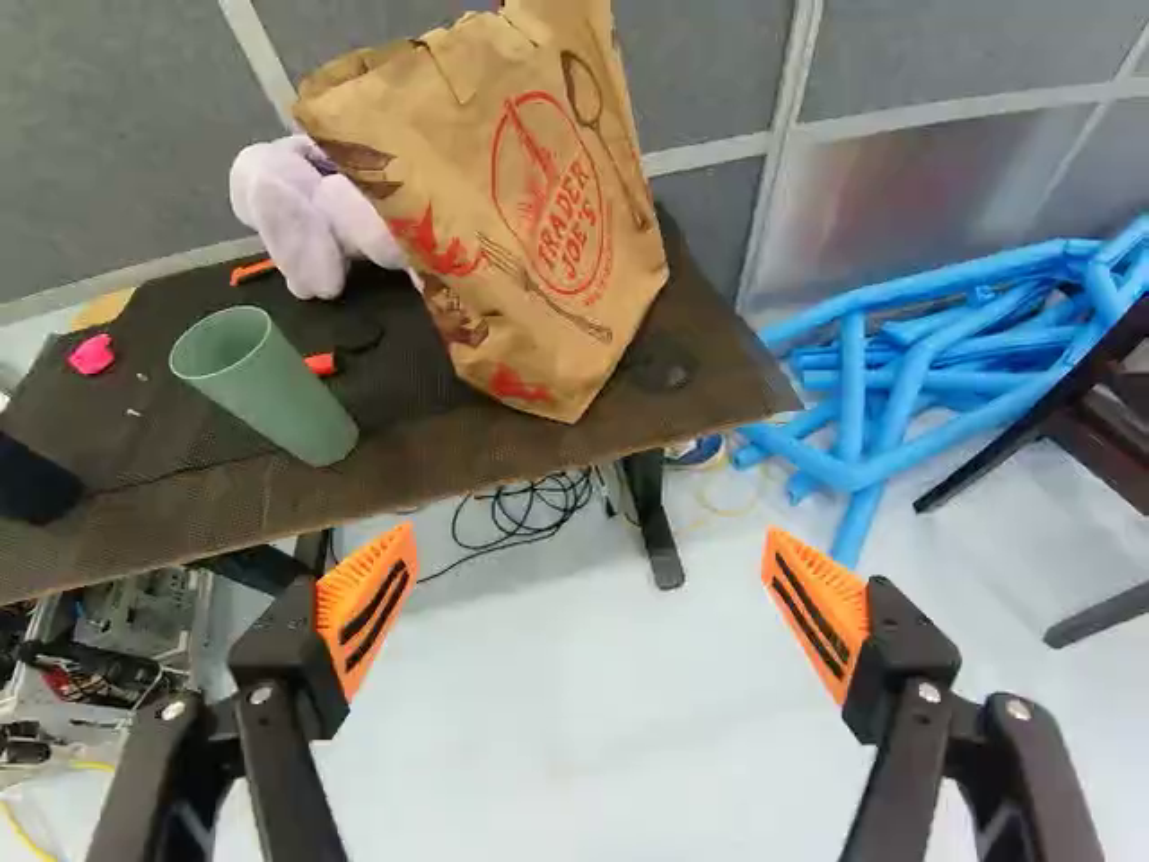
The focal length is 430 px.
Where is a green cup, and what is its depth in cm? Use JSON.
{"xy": [313, 430], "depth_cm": 45.2}
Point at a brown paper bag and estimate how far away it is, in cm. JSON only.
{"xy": [485, 133], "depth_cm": 35.4}
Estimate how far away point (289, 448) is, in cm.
45.8
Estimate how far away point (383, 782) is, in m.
0.835
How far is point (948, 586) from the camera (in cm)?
94.9
